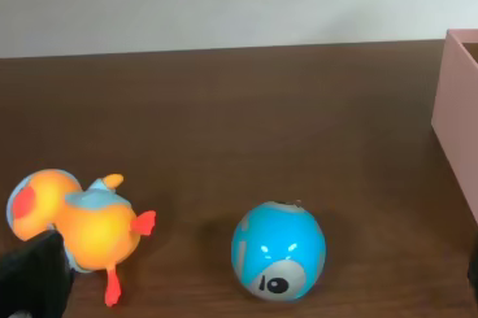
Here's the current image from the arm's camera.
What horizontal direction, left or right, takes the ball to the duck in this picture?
Left
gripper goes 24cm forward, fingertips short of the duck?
No
